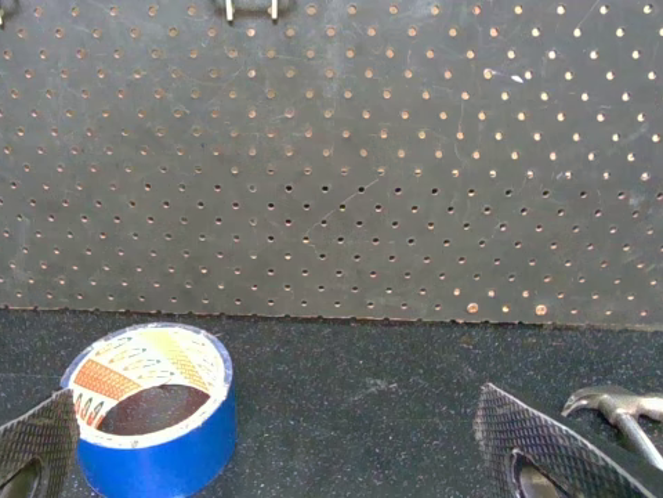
Are the gripper fingertips closer than 55 cm to the hammer at (622, 408)? Answer yes or no. -> Yes.
Along the direction of approach, how far does the tape roll at (155, 404) lie ahead of the tips in centimeters? Digits only. -> 13.2
From the wrist camera, does the tape roll at (155, 404) show up left or right of the gripper? -> left
